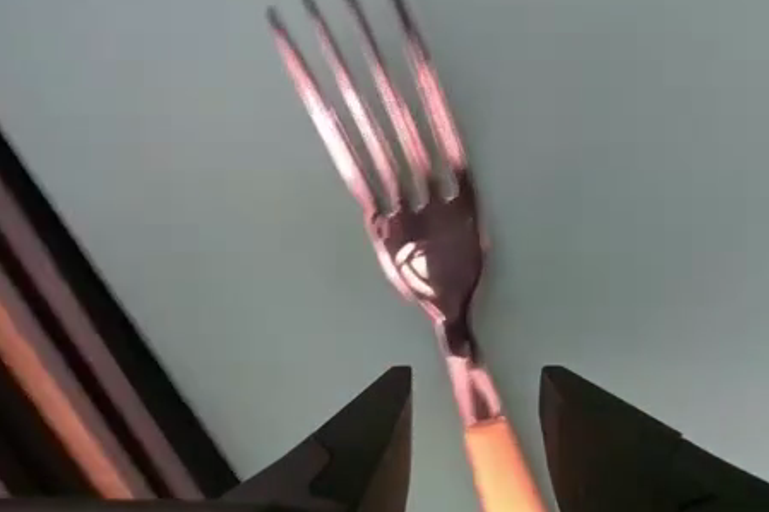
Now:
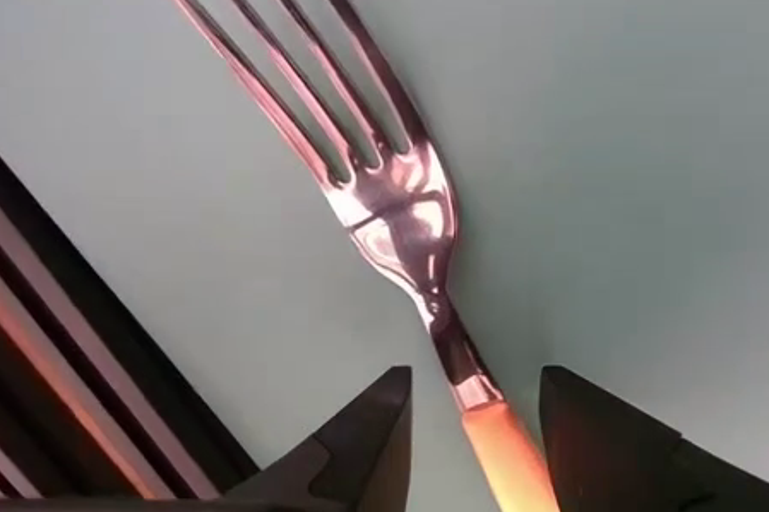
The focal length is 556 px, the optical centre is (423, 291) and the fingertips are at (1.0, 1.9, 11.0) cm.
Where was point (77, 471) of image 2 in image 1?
[49, 472]
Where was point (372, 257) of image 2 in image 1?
[402, 287]
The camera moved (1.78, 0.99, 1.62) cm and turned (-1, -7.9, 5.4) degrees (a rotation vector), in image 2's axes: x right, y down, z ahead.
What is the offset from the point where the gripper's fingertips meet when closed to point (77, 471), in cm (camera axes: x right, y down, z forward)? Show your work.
Match in image 1: (49, 472)
Lens distortion: small
Corrected for the turn = (49, 472) rotated by (1, 7.9, -5.4) degrees = (169, 476)
Shift in x = 169 - 77 = 92 px
Pixels from centre = 169 - 423 = -254 px
Depth = (focal length · move right - pixels from centre · move ahead) / shift = (556 · 1.78 - (-254) · 1.62) / 92 = (989.68 - (-411.48)) / 92 = 1401.16 / 92 = 15.2 cm
Right of the camera ≈ -9.6 cm
Down from the camera ≈ 5.0 cm
Offset = (right, down, depth) - fingertips = (-9.6, 5.0, 15.2) - (1.0, 1.9, 11.0) = (-10.6, 3.1, 4.2) cm
If I closed now, would that point be between the fingertips? no
